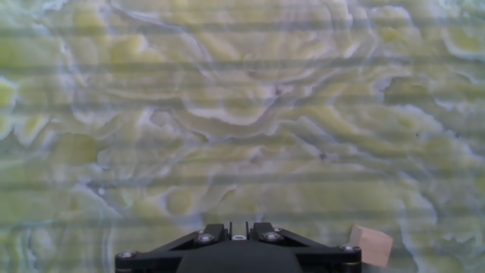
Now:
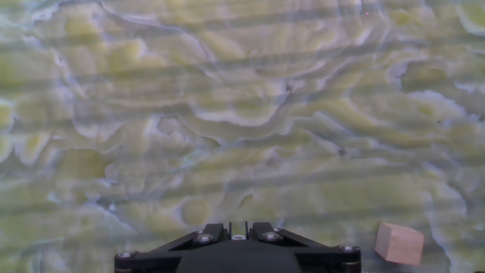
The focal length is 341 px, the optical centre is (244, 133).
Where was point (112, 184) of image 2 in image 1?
[103, 169]
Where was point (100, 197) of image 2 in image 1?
[91, 181]
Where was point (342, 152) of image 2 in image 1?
[322, 156]
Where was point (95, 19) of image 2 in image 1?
[102, 13]
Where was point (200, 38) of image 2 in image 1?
[198, 38]
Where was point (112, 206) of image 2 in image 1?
[101, 190]
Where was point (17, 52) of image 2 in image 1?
[24, 38]
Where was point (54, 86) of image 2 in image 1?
[56, 73]
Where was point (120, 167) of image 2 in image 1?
[112, 153]
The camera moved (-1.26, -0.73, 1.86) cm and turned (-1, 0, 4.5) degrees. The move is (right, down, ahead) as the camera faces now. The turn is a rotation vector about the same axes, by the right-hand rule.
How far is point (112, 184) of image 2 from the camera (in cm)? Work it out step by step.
In image 1: (103, 169)
Lens distortion: small
With the camera's turn undone = (103, 169) rotated by (1, 0, -4.5) degrees = (106, 174)
Disparity in y = 174 - 184 = -10 px
Pixels from centre = 174 - 133 = 41 px
Depth = (focal length * move down - pixels from centre * move ahead) / disparity = (341 * (-0.73) - 41 * 1.86) / (-10) = (-248.93 - 76.26) / (-10) = -325.19 / (-10) = 32.5 cm
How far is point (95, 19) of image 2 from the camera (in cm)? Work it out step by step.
In image 1: (102, 13)
Lens distortion: small
With the camera's turn undone = (102, 13) rotated by (1, 0, -4.5) degrees = (92, 18)
Disparity in x = 92 - 95 = -3 px, too small to triangulate
Depth by eye: about 33.4 cm
